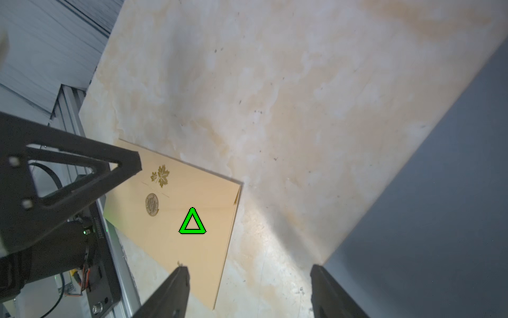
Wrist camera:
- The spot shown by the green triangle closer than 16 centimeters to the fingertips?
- yes
